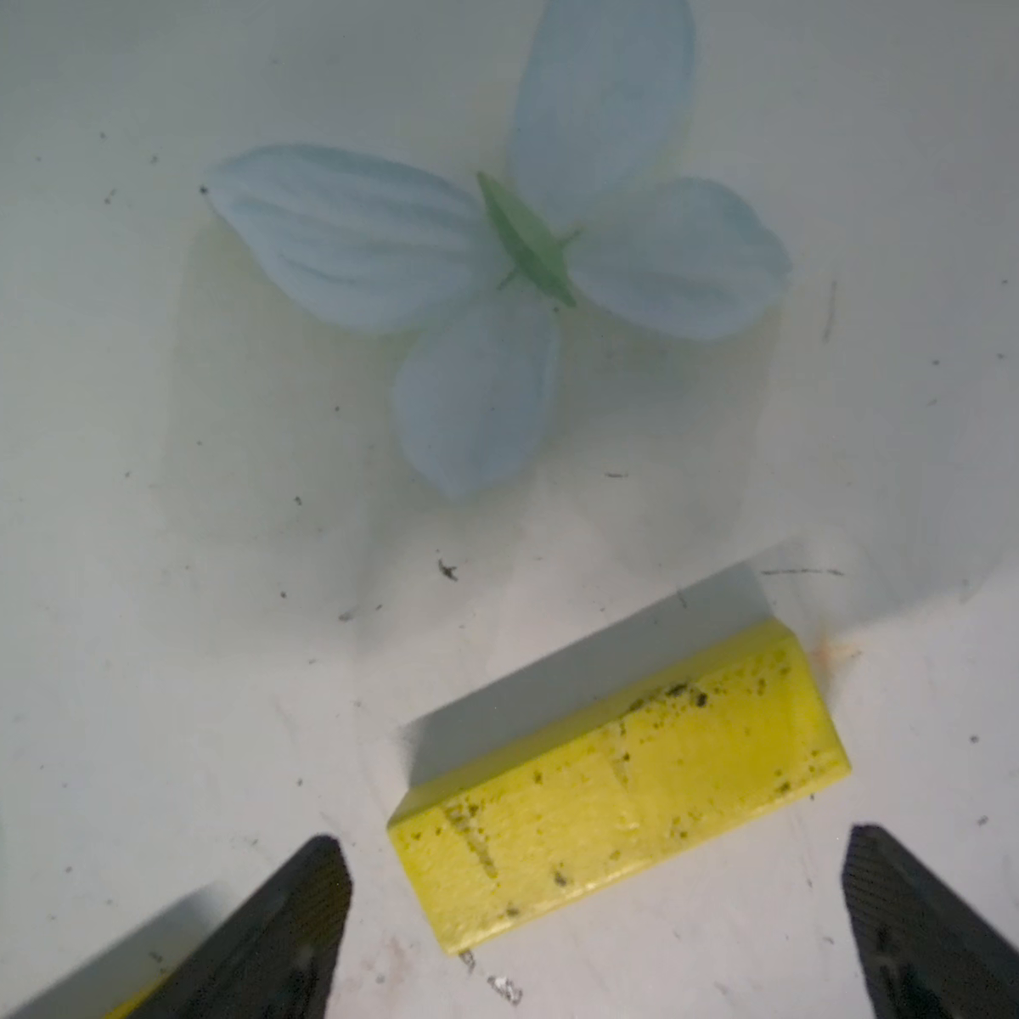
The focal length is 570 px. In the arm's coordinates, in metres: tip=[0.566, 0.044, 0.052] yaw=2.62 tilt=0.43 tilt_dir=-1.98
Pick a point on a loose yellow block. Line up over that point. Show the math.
Loose yellow block: at (620, 790)
Spot straight below the gripper: (590, 790)
Gap right in the image ≈ 0.007 m
Gap up in the image ≈ 0.000 m
Image right, in the arm's axes = (cos(yaw), sin(yaw)) = (cos(2.62), sin(2.62)) = (-0.867, 0.498)
Image up, in the arm's axes = (-sin(yaw), cos(yaw)) = (-0.498, -0.867)
Move = gap right × image right + gap up × image up = 0.007 × (-0.867, 0.498) + 0.000 × (-0.498, -0.867) = (-0.006, 0.003) m
New position = tip + move = (0.566, 0.044) + (-0.006, 0.003) = (0.560, 0.047) m
Length of the move = √((-0.006)² + 0.003²) = 0.007 m
Already lined up (within 0.02 m)? 0.007 < 0.02, so yes
